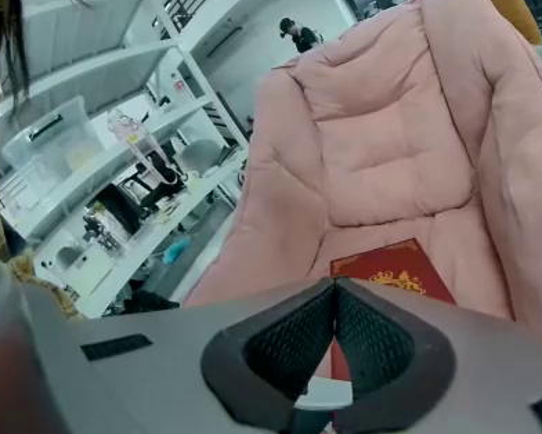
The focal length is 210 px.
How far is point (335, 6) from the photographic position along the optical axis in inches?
107.25

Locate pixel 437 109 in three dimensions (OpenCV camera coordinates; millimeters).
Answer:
(330, -212, 295)

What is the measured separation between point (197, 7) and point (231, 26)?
0.929 metres

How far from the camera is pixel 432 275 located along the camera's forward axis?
0.260 metres

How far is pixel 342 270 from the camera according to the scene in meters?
0.385

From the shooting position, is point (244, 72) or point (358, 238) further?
point (244, 72)

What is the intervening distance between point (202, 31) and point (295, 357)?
505.5cm

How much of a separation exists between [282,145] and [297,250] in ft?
0.857

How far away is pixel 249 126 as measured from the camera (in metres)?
5.533

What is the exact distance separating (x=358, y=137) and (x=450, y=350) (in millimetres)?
489

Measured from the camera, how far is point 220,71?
468.7 cm

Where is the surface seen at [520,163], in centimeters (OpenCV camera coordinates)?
(27.7, -4.6, 12.3)

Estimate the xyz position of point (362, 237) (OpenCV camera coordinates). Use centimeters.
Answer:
(19.9, 5.0, 43.7)

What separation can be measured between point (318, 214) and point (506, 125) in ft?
1.393

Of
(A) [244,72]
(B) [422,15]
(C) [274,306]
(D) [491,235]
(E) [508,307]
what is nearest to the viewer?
(C) [274,306]

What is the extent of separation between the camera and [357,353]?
0.304 feet

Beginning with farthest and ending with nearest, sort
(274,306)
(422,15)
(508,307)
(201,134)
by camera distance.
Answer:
1. (201,134)
2. (422,15)
3. (508,307)
4. (274,306)

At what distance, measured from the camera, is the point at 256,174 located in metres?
0.509

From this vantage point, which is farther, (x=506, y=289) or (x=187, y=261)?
(x=187, y=261)

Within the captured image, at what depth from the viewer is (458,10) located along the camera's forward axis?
158mm

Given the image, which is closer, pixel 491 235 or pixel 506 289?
pixel 506 289

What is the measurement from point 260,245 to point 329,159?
27.3 centimetres

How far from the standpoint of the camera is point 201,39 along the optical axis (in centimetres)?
346.5
